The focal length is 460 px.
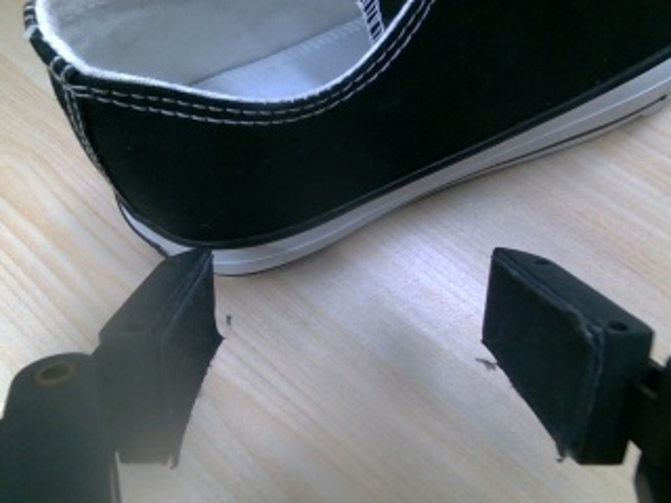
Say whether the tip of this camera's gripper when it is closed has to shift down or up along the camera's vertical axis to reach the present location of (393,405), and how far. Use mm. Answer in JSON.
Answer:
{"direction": "down", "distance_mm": 38}

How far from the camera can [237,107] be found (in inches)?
3.53

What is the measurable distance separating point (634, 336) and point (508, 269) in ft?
0.088

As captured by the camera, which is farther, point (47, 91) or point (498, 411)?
point (47, 91)

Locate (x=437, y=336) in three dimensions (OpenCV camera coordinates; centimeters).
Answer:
(3.2, 2.7, 14.4)

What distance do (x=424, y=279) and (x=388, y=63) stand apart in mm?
73

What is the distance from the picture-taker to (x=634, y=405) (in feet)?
0.235

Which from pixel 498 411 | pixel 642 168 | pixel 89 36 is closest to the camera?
pixel 89 36

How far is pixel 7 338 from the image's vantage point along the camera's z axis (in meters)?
0.141

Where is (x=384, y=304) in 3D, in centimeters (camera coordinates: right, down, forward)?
(1.6, 1.7, 14.7)

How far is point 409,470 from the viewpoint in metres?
0.134

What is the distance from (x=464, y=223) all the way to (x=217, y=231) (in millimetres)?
84

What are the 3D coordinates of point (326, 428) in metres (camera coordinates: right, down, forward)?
(-0.003, 0.053, 0.136)

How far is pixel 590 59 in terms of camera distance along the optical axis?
4.88 inches

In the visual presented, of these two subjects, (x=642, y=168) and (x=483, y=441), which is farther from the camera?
(x=642, y=168)

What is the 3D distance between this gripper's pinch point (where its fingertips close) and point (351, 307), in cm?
3.5

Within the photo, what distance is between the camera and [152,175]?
9.6 cm

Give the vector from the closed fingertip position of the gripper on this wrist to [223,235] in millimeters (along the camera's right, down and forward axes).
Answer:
(-31, -13, 2)

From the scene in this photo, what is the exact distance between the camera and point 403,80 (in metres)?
0.103

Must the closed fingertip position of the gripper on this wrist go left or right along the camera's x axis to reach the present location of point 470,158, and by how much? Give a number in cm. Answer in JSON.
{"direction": "right", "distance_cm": 3.5}

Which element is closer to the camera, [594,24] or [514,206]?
[594,24]

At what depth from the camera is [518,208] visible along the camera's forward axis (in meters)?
0.157

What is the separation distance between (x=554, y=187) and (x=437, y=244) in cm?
4.6

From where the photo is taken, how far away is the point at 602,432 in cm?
7.4

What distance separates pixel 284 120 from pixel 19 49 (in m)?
0.147

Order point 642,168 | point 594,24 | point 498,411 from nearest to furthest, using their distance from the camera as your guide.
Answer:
1. point 594,24
2. point 498,411
3. point 642,168

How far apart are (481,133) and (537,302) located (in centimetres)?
5.7
